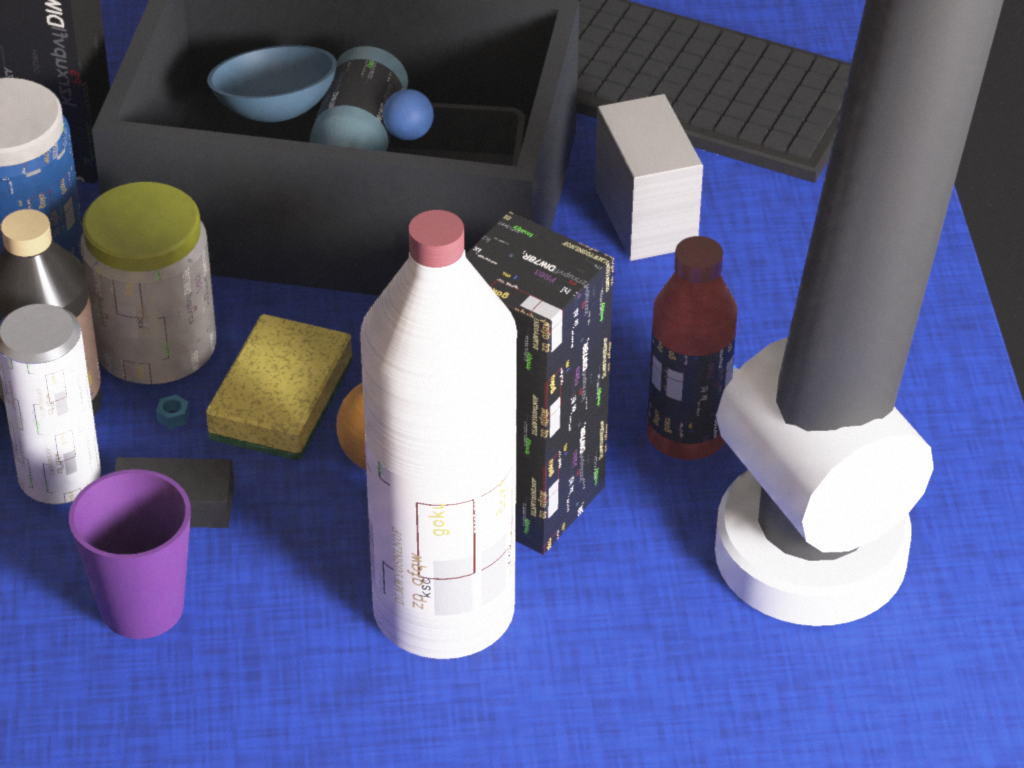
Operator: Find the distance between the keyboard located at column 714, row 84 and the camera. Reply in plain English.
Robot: The keyboard located at column 714, row 84 has a depth from the camera of 6.9 feet.
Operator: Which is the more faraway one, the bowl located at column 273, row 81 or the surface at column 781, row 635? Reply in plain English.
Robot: Between the bowl located at column 273, row 81 and the surface at column 781, row 635, the object deeper in the scene is the bowl located at column 273, row 81.
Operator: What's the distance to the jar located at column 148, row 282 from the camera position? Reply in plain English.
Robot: Seen from the camera, the jar located at column 148, row 282 lies at a depth of 6.0 feet.
